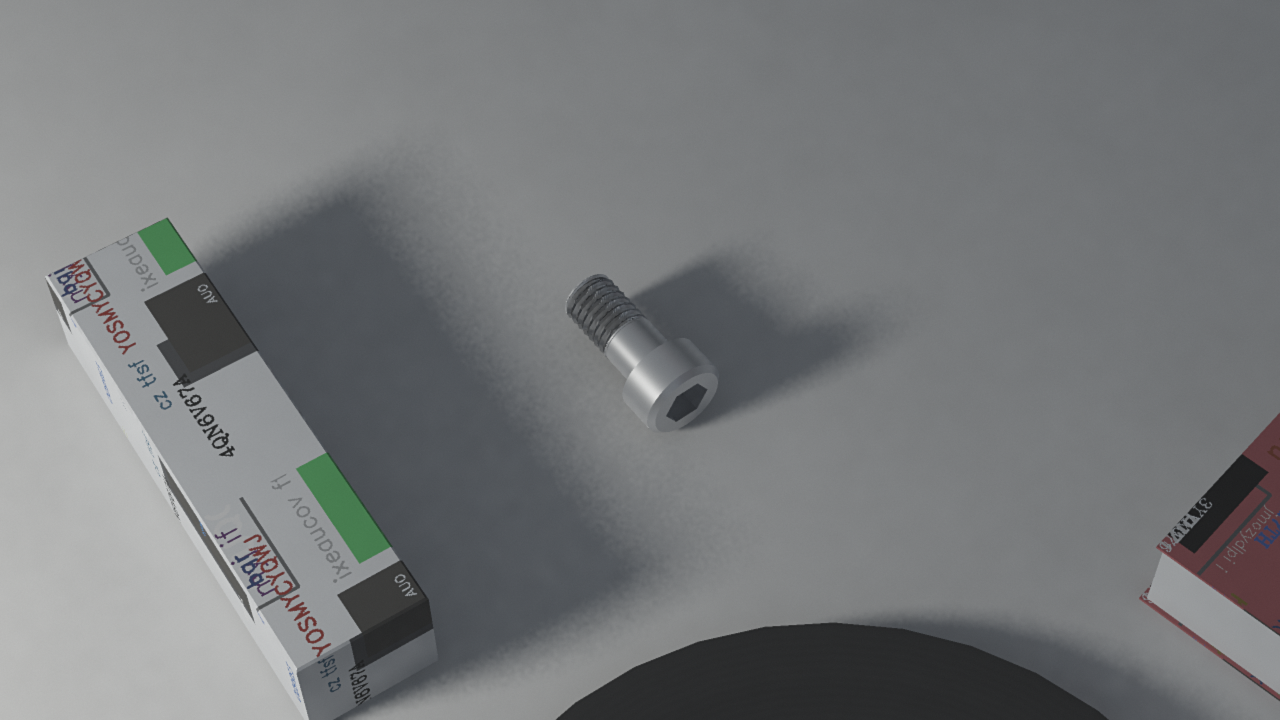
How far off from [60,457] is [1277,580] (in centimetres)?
40.7

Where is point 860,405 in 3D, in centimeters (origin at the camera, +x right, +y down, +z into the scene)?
(7.7, 1.6, 83.3)

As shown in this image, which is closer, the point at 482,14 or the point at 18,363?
the point at 18,363

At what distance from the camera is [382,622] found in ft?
2.424

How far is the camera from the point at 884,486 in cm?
81.5

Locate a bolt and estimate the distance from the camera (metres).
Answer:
(644, 356), 0.816 metres

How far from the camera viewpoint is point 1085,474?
817 mm

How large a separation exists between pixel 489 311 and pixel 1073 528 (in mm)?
219

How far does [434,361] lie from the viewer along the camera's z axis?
2.773 ft

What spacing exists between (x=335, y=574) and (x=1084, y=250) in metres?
0.304

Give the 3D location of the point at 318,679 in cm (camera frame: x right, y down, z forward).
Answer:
(-9.9, 9.9, 74.1)

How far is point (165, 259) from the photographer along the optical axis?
81.9 centimetres

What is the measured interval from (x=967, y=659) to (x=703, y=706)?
85 mm

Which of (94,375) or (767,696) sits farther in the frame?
(94,375)

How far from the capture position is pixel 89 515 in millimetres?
810

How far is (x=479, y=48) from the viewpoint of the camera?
929 millimetres

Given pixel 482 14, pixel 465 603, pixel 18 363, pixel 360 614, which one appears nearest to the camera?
pixel 360 614

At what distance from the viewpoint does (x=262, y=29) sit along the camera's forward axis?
3.070ft
